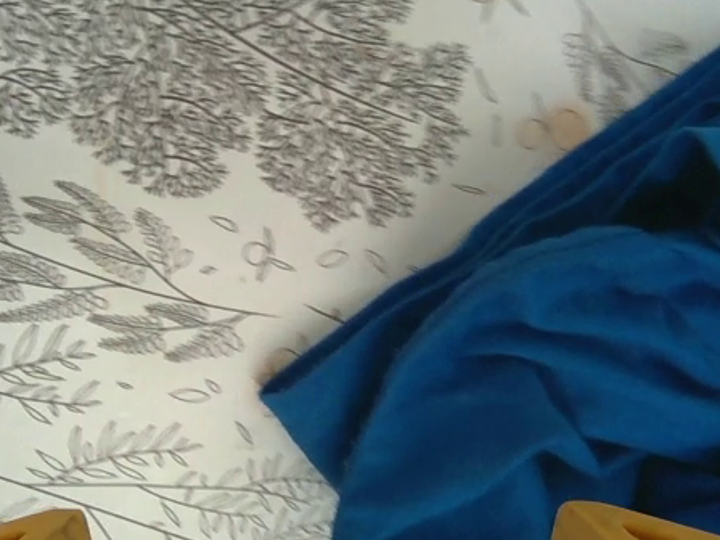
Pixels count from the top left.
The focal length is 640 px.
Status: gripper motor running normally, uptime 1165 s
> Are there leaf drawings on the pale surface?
Yes, the pale surface is printed with leaves and branches.
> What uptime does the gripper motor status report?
1165 s
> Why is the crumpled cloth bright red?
It's actually blue, not red.
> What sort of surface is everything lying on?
It is a whitish surface printed with grey plants, branches and scattered leaves.
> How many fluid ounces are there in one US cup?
There are 8 US fluid ounces in one US cup.
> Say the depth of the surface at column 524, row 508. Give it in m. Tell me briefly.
Approximately 0.159 m.
